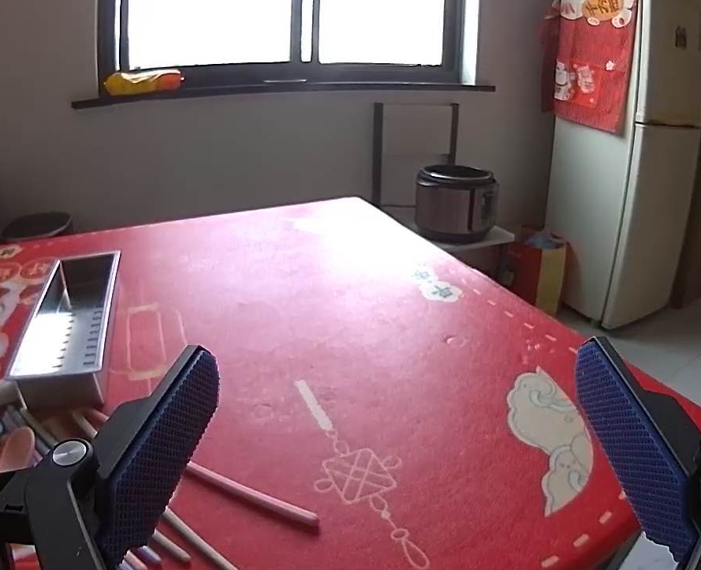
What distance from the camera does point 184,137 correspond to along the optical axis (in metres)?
1.44

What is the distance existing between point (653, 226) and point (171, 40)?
1925mm

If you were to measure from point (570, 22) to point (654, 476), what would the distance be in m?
2.05

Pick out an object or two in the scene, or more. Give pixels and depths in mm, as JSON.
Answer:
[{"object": "steel utensil tray", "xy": [68, 322], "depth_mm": 510}, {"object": "rice cooker", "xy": [454, 201], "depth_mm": 1488}, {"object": "fridge", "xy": [626, 156], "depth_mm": 1535}]

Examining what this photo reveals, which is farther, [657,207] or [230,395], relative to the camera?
[657,207]

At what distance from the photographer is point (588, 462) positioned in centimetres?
32.2

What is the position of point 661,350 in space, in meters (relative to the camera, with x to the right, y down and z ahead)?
(1.259, 0.306, 1.696)

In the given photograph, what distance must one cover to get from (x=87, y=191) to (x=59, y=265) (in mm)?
960

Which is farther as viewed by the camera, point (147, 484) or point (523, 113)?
point (523, 113)

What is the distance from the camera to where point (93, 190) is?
1.38m

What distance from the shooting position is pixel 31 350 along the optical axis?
0.41m

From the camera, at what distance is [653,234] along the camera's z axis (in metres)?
1.67

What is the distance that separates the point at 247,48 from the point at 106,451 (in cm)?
171.5

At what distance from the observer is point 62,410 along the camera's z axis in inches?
14.73

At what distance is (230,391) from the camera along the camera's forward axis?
42.3cm

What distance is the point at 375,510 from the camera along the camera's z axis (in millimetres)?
303

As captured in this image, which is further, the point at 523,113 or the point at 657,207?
the point at 523,113

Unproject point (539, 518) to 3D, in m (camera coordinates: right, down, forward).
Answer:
(0.121, 0.160, 0.282)
